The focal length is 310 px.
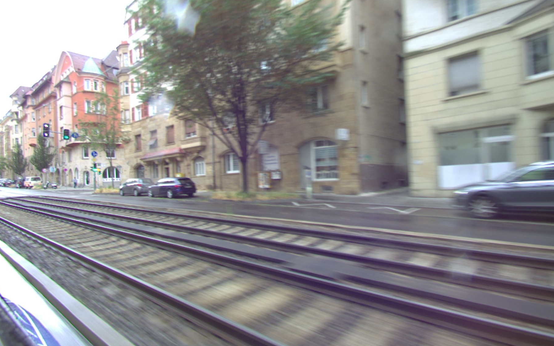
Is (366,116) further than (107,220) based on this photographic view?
Yes

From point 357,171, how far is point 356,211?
17.5 feet

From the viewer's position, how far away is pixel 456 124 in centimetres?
1368

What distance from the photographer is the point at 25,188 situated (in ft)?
171

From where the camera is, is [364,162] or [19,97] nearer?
[364,162]

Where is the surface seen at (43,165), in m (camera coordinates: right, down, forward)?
(-36.52, -1.23, 47.74)

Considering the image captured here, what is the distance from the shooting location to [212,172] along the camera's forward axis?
25381 millimetres

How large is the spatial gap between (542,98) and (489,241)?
6549 millimetres

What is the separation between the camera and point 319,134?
60.5ft

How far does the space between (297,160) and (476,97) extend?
10.0m

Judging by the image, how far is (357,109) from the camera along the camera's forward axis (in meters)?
17.4

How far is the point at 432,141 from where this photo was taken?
14.3 m

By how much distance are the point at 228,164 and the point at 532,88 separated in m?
19.3

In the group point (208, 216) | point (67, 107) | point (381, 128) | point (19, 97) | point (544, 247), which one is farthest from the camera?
point (19, 97)

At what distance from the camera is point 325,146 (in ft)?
63.8

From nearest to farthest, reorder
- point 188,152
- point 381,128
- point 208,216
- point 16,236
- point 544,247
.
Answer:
point 544,247 → point 16,236 → point 208,216 → point 381,128 → point 188,152

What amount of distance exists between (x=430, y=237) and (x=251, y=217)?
28.5ft

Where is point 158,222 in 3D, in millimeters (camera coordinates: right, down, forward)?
(-4405, 1786, 11342)

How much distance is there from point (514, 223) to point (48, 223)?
15540mm

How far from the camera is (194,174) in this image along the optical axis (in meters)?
27.7

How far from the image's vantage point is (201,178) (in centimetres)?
2664

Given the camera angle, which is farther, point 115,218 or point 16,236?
point 115,218

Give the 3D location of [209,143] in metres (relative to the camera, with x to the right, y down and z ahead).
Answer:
(-5.59, -2.40, 25.51)
